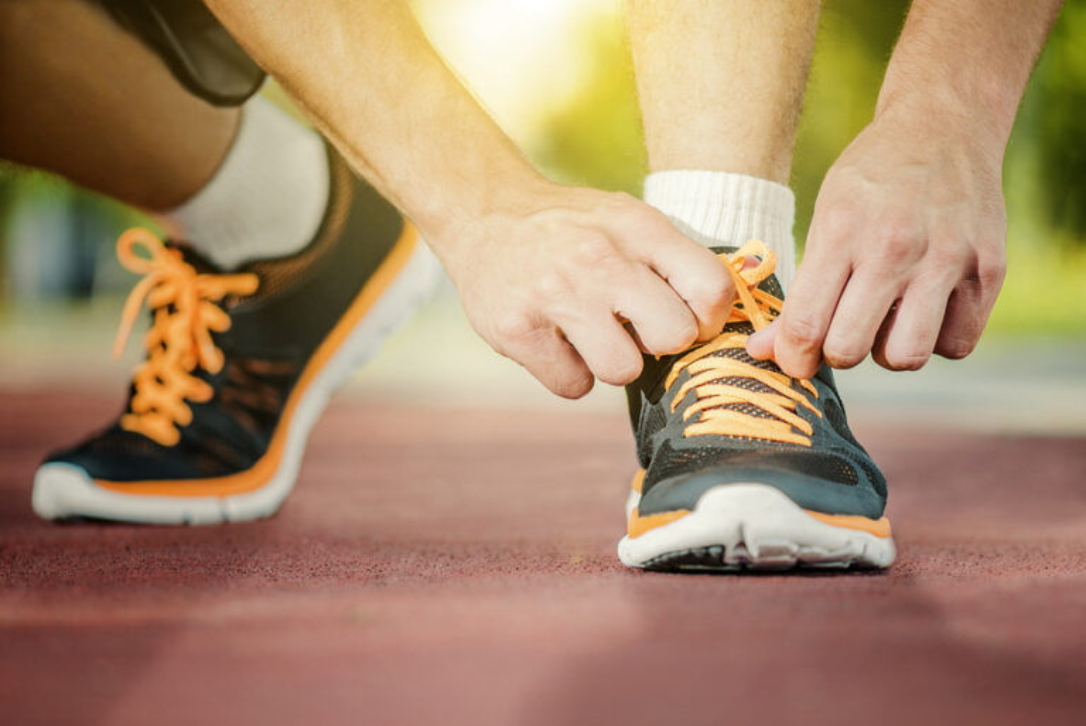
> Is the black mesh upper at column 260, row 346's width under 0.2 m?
Yes.
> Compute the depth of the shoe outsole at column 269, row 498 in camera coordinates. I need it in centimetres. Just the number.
84.0
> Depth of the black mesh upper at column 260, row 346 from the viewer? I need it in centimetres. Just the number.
86.5
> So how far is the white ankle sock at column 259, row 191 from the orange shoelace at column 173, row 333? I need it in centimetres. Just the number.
8.9
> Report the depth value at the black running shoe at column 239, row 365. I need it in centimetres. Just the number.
85.9
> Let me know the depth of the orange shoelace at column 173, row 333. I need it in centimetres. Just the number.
84.1
